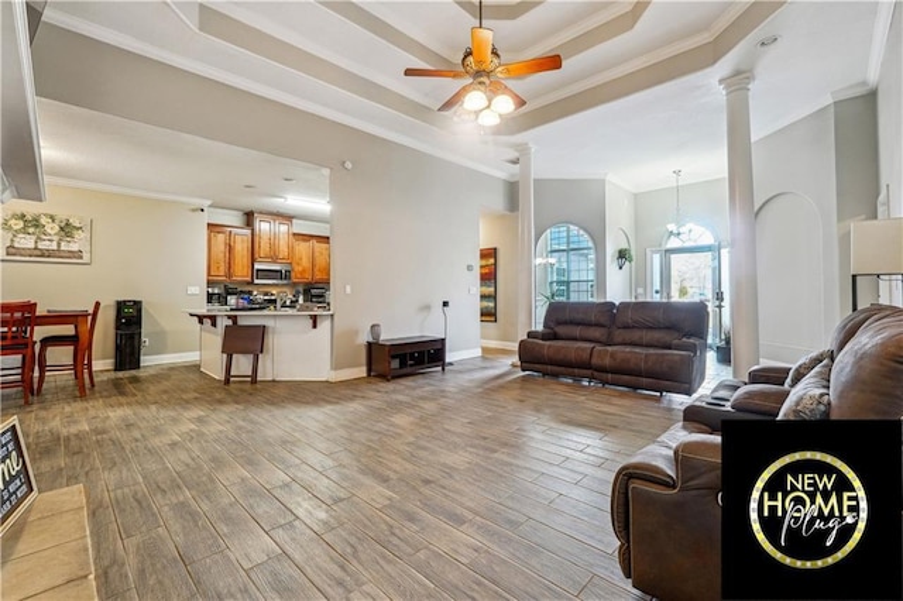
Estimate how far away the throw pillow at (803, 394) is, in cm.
133.5
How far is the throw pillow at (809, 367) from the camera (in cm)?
206.8
